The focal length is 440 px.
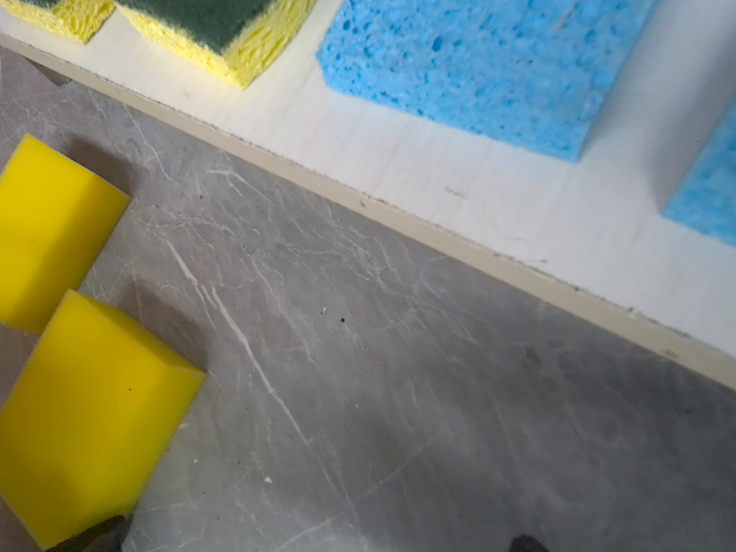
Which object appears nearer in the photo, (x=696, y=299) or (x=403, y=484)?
(x=696, y=299)

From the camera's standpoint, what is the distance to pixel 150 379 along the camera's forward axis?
168 millimetres

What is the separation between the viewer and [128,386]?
0.169 metres

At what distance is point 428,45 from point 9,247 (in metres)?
0.230

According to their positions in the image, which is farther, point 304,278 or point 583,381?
point 304,278

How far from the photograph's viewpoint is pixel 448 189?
121mm

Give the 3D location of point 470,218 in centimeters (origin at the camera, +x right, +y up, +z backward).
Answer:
(2.5, 1.3, -11.7)

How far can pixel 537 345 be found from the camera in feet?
0.545

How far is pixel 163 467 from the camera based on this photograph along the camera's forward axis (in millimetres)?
185

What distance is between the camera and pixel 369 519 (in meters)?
0.160

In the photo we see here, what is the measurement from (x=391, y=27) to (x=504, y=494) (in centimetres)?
14.2

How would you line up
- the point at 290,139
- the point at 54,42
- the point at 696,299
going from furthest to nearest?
the point at 54,42
the point at 290,139
the point at 696,299

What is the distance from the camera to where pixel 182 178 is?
0.765 feet

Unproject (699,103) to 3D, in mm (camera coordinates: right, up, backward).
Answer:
(75, 36, -112)

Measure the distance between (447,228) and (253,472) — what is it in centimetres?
12.5

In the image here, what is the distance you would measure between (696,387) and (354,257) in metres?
0.126

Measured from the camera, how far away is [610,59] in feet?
0.344

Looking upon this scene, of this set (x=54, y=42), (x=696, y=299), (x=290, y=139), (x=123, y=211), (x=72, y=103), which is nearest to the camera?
(x=696, y=299)

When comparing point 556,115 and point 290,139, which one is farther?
point 290,139

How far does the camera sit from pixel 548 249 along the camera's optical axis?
0.360 feet

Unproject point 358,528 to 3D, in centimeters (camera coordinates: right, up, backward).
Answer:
(-0.4, -8.9, -15.9)

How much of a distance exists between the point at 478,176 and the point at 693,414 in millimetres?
103

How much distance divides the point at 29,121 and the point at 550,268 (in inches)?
13.38
